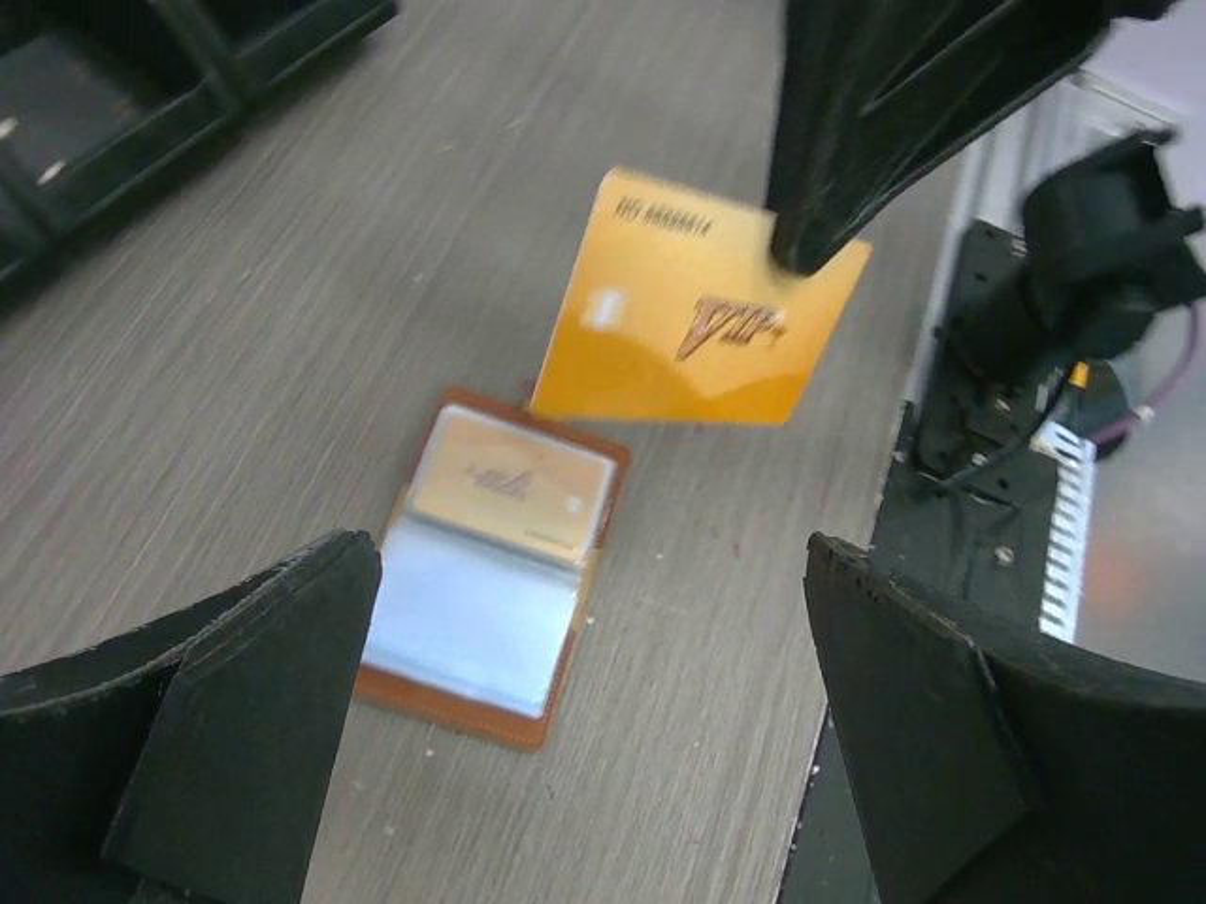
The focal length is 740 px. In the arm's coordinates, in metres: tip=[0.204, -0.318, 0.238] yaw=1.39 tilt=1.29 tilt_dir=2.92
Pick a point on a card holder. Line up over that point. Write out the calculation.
Card holder: at (496, 535)
Where the gripper would land: (521, 676)
Offset right in the picture ~ -0.015 m
Offset up in the picture ~ 0.065 m
Picture right, in the arm's axes = (cos(yaw), sin(yaw)) = (cos(1.39), sin(1.39)) = (0.180, 0.984)
Picture up, in the arm's axes = (-sin(yaw), cos(yaw)) = (-0.984, 0.180)
Move = offset right * picture right + offset up * picture up = -0.015 * (0.180, 0.984) + 0.065 * (-0.984, 0.180) = (-0.067, -0.003) m
New position = tip + move = (0.204, -0.318) + (-0.067, -0.003) = (0.137, -0.321) m
Distance to move = sqrt((-0.067)**2 + (-0.003)**2) = 0.067 m
Lined up before the move (within 0.02 m)? 0.067 >= 0.02, so no
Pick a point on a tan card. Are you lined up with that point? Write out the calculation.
Tan card: at (521, 488)
Where the gripper would land: (521, 676)
Offset right in the picture ~ -0.004 m
Offset up in the picture ~ 0.091 m
Picture right, in the arm's axes = (cos(yaw), sin(yaw)) = (cos(1.39), sin(1.39)) = (0.180, 0.984)
Picture up, in the arm's axes = (-sin(yaw), cos(yaw)) = (-0.984, 0.180)
Move = offset right * picture right + offset up * picture up = -0.004 * (0.180, 0.984) + 0.091 * (-0.984, 0.180) = (-0.090, 0.012) m
New position = tip + move = (0.204, -0.318) + (-0.090, 0.012) = (0.114, -0.306) m
Distance to move = sqrt((-0.090)**2 + 0.012**2) = 0.091 m
Lined up (within 0.02 m)? 0.091 >= 0.02, so no
